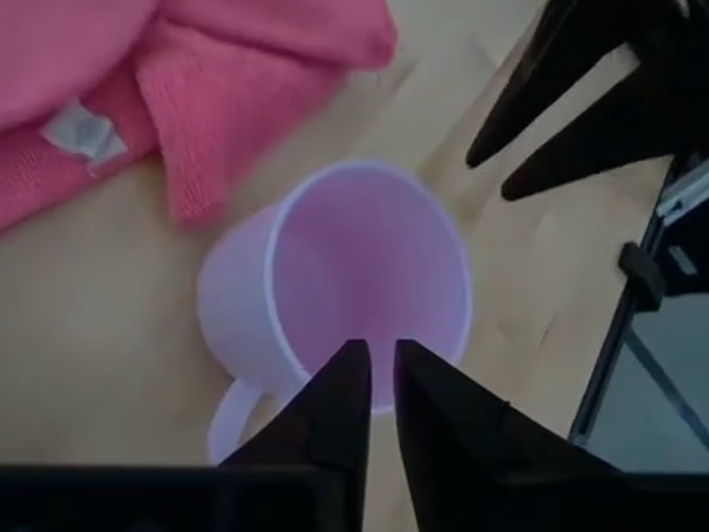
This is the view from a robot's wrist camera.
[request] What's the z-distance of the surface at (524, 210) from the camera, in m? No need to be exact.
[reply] Approx. 0.37 meters.
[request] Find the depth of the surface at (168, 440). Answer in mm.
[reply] Approx. 224 millimeters.
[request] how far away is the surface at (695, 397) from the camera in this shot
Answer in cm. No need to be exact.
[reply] Approx. 212 centimeters.
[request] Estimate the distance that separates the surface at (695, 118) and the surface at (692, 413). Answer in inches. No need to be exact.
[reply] Approx. 93 inches.
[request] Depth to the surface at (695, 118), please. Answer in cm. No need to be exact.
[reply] Approx. 17 centimeters.
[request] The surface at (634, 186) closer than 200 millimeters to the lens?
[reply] No.
